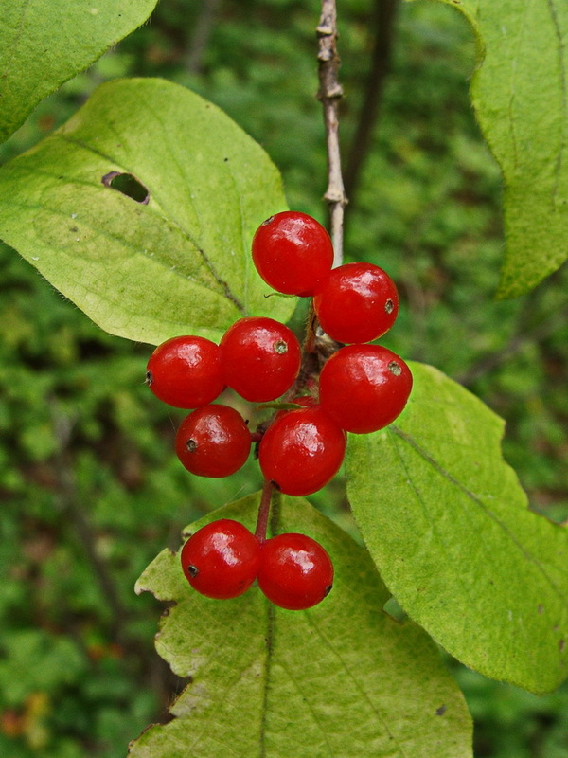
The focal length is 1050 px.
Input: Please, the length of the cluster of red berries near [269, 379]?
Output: That's around 1.2 in.
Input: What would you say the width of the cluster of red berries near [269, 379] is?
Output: Roughly 0.8 in.
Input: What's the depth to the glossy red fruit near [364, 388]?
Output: Its depth is about 3.1 in.
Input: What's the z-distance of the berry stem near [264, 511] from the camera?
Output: Estimated at 3.4 in.
